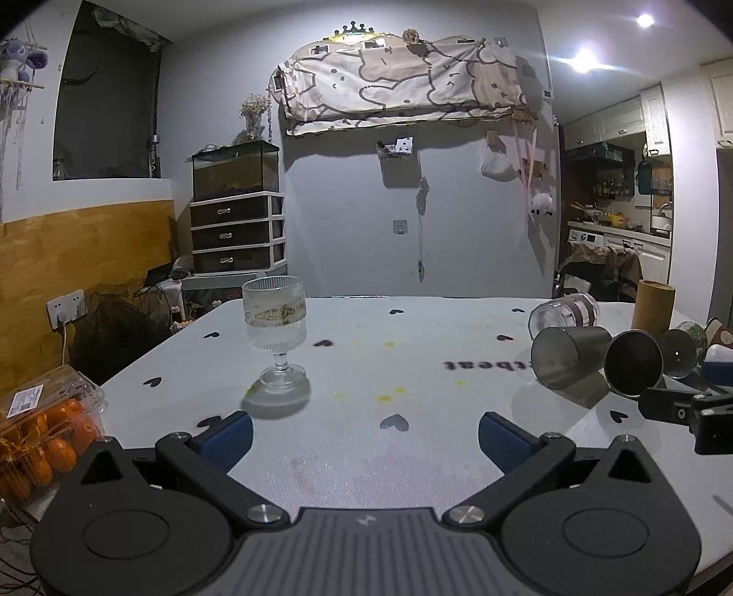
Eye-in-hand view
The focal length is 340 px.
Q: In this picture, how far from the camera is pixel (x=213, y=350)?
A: about 50.8 cm
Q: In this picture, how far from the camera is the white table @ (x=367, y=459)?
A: about 27.9 cm
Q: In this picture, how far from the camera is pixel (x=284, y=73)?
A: about 105.2 cm
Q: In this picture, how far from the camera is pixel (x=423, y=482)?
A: about 24.7 cm
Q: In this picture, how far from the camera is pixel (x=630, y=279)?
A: about 116.4 cm
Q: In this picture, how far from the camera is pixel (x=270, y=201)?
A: about 112.6 cm
